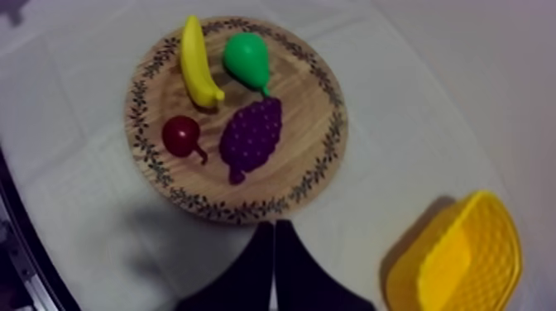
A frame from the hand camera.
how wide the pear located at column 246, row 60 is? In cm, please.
6.4 cm.

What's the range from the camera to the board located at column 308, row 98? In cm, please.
47.3 cm.

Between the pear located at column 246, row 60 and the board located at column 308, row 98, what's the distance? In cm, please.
11.0 cm.

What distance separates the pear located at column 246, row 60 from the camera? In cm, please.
41.8 cm.

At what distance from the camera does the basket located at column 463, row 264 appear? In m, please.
0.482 m.

